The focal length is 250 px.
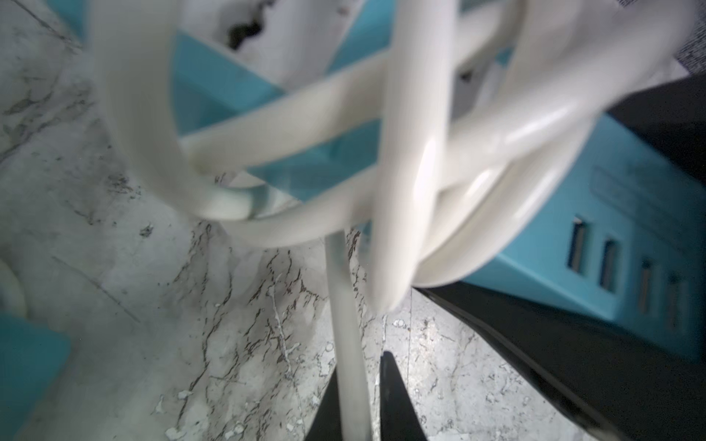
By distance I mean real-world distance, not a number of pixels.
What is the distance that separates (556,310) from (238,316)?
15.1 cm

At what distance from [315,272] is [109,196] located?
12.2 centimetres

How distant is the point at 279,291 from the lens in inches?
6.04

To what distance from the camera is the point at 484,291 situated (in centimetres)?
7.2

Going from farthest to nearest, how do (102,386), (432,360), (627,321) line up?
1. (432,360)
2. (102,386)
3. (627,321)

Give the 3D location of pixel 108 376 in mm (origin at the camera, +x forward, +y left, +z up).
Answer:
(128, 131, -74)

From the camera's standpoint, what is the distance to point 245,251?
0.496 feet

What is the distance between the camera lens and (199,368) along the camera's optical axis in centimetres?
13.8

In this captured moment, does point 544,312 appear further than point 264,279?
No

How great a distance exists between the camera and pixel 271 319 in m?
0.150

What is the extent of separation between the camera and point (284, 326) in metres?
0.152

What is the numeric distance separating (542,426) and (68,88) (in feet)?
1.233

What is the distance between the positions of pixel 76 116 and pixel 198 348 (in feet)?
0.459

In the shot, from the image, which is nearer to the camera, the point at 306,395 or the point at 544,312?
the point at 544,312

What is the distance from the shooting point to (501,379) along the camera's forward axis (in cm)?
18.4

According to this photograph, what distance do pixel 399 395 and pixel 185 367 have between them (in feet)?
0.428

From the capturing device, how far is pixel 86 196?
0.135m

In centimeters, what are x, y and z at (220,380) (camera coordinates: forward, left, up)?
(14.0, 8.0, -8.3)

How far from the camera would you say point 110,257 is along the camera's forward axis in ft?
0.441

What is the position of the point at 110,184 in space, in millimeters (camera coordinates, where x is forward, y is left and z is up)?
(138, 140, 21)

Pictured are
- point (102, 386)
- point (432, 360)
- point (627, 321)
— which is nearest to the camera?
point (627, 321)

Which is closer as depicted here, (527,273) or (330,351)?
(527,273)
